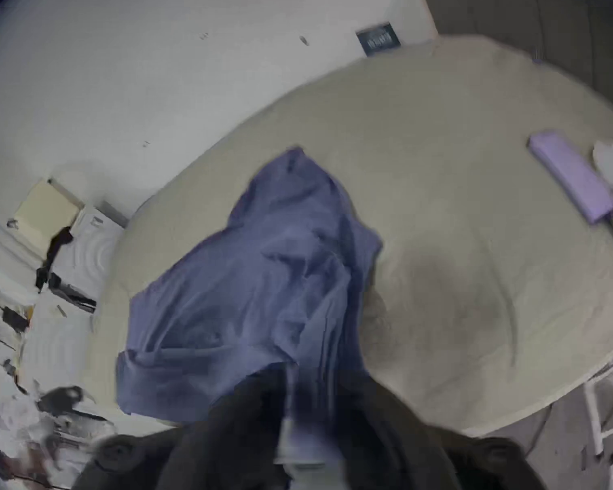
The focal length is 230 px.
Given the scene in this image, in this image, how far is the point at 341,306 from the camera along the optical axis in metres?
0.22

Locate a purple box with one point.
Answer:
[571,174]

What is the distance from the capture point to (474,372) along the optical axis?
158 millimetres

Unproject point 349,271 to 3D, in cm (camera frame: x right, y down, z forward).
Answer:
(4.9, 3.0, 26.0)

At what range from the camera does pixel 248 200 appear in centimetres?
45.7

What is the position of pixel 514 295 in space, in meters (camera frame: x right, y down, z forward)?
(0.217, 0.047, 0.170)

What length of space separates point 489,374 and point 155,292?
644mm

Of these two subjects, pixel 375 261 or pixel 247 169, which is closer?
pixel 375 261

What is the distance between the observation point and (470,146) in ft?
0.93

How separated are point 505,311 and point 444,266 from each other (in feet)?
0.28

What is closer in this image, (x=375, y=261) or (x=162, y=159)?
(x=375, y=261)

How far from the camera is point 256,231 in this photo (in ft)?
1.29

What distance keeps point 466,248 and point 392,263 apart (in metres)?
0.09

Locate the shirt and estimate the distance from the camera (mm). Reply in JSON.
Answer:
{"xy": [258, 290], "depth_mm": 318}

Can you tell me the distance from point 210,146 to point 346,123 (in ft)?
3.00

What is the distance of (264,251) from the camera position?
0.35 metres

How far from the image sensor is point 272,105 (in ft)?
2.90

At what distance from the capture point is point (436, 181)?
0.934ft

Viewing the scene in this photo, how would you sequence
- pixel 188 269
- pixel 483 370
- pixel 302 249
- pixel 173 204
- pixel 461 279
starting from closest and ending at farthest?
pixel 483 370 → pixel 461 279 → pixel 302 249 → pixel 188 269 → pixel 173 204
